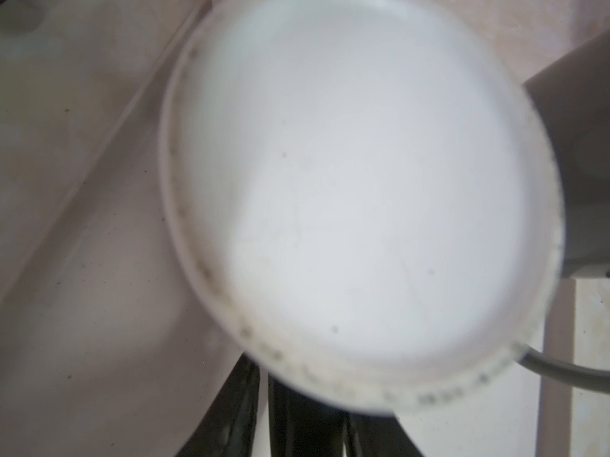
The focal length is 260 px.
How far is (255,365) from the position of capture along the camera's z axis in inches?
3.52

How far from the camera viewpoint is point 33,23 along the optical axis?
0.126m

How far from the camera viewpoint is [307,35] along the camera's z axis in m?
0.043

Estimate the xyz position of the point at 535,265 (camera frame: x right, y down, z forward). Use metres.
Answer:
(0.038, 0.006, 0.045)

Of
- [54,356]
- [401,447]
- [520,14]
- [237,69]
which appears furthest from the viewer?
[520,14]

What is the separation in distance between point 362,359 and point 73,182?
0.147 meters

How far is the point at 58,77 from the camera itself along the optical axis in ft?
0.411

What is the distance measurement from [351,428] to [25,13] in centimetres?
22.4

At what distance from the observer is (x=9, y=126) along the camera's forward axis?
0.116 meters

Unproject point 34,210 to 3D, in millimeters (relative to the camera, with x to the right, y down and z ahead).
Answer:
(-120, -7, 113)

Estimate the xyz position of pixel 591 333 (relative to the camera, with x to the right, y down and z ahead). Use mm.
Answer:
(194, 66, 187)

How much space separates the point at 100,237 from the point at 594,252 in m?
0.191

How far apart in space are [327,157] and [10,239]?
14.7 centimetres

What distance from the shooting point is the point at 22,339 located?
10.3cm

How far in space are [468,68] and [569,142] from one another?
0.059 metres

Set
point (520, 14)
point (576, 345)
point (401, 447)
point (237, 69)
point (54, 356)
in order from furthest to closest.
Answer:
1. point (520, 14)
2. point (576, 345)
3. point (54, 356)
4. point (401, 447)
5. point (237, 69)

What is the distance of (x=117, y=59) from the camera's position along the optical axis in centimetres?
13.4

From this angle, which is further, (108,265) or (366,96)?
(108,265)

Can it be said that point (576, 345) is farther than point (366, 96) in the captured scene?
Yes

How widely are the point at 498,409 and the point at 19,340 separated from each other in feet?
0.760

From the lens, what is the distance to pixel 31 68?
123 millimetres

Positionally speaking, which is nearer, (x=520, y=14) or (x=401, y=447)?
(x=401, y=447)

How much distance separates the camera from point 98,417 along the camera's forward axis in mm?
105
